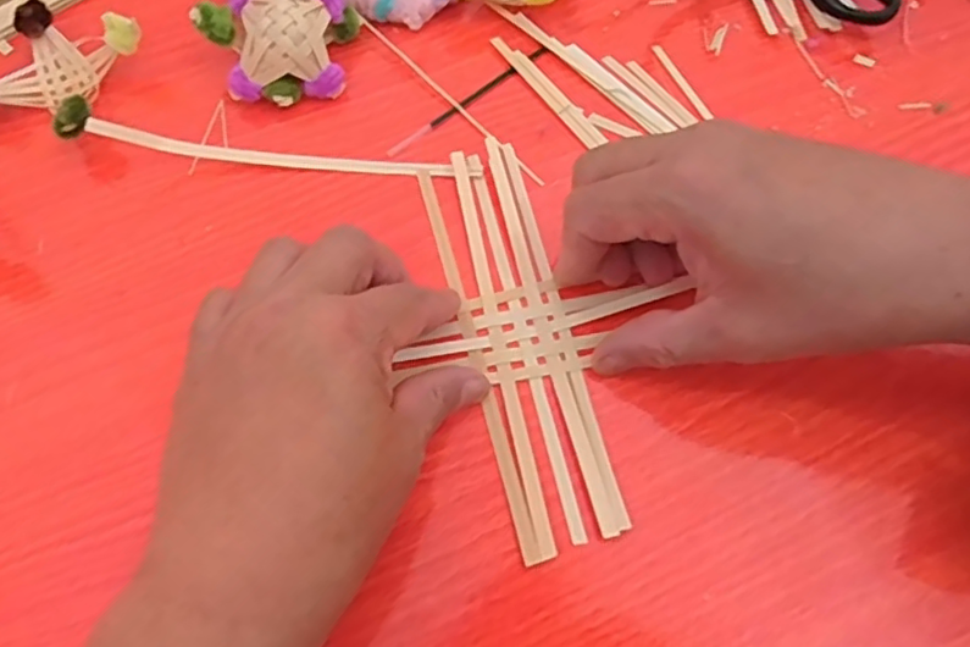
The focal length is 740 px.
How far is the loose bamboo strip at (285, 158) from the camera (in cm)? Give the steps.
Edges: (84, 130), (447, 177)
True size ≈ 15.9 cm
Apparent size = √((447 − 84)² + (177 − 130)²) = 366 px
Depth = focal length × true size / apparent size = 740 × 15.9 / 366 = 32.1 cm
